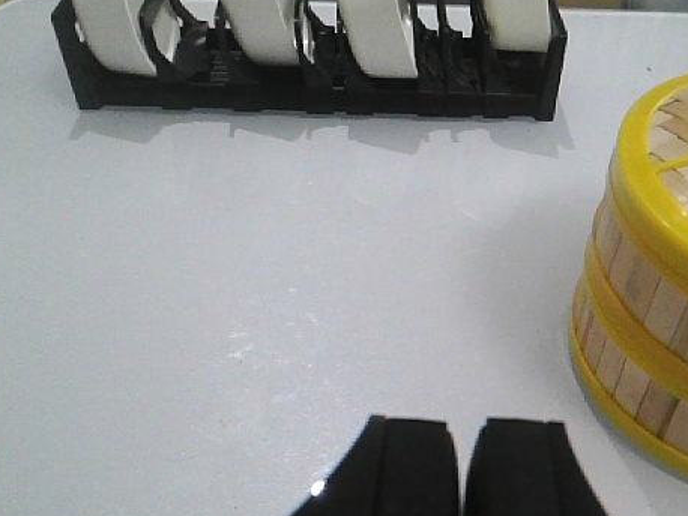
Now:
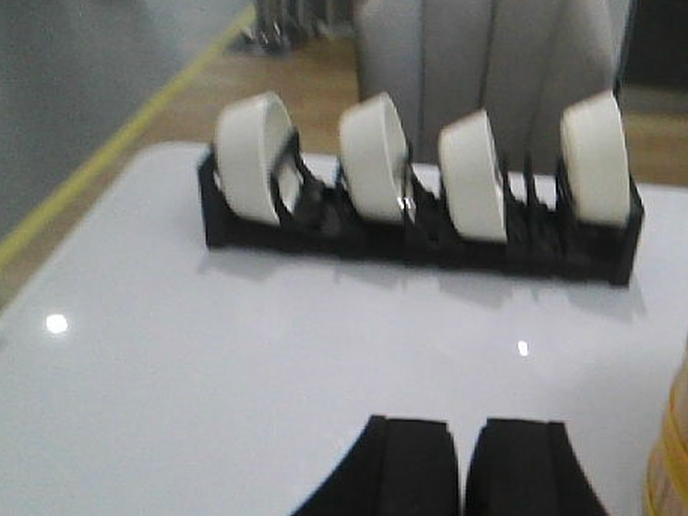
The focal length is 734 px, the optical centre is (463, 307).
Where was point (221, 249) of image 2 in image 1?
[95, 110]
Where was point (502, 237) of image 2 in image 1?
[413, 74]
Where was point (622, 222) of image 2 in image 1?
[544, 47]
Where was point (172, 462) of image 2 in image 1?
[69, 346]
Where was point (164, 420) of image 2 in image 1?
[55, 302]
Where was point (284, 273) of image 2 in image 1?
[174, 131]
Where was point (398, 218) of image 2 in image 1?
[295, 60]
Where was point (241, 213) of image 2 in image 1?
[111, 67]
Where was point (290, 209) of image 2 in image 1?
[170, 57]
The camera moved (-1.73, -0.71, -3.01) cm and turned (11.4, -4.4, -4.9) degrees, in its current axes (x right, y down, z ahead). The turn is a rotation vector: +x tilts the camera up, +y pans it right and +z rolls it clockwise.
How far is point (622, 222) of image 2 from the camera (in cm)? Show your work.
Match in image 1: (544, 47)
Lens distortion: small
With the camera's turn undone = (544, 47) rotated by (-11.4, 4.4, 4.9) degrees = (612, 210)
Disparity in y = 210 - 222 = -12 px
Pixels from centre = 210 - 307 = -97 px
Depth = (focal length × move down - pixels from centre × move ahead) / disparity = (734 × (-0.71) - (-97) × (-3.01)) / (-12) = (-521.14 - 291.97) / (-12) = -813.11 / (-12) = 67.8 cm
